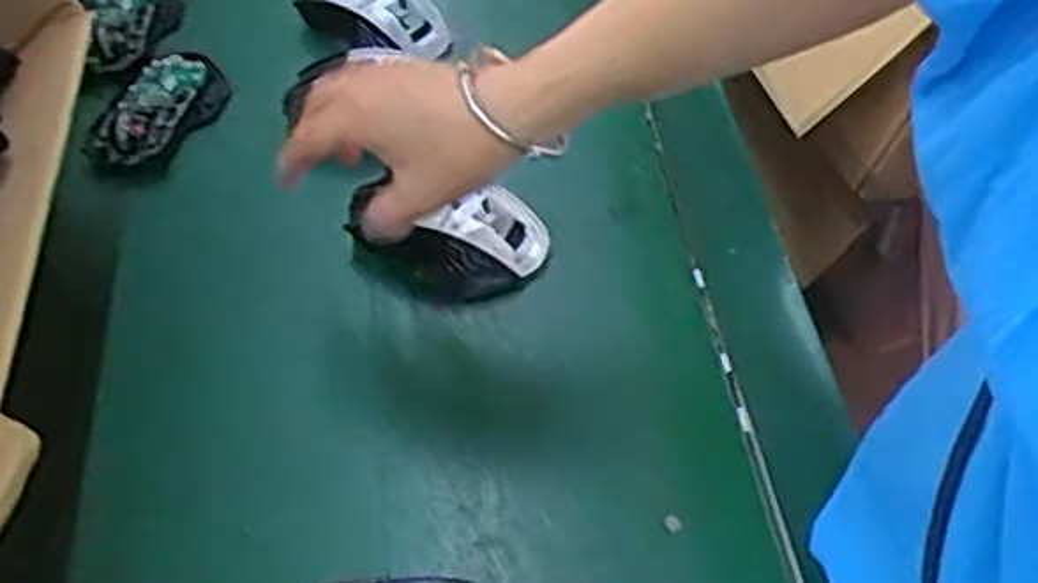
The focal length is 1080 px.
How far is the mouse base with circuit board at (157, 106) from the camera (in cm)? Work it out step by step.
Opposite edges: (96, 170), (210, 59)
Physical size: about 10.4 cm
Size in pixels = sqrt((210 - 96)^2 + (170 - 59)^2) = 159 px
Depth = focal length * physical size / size in pixels = 1080 * 10.4 / 159 = 70.6 cm
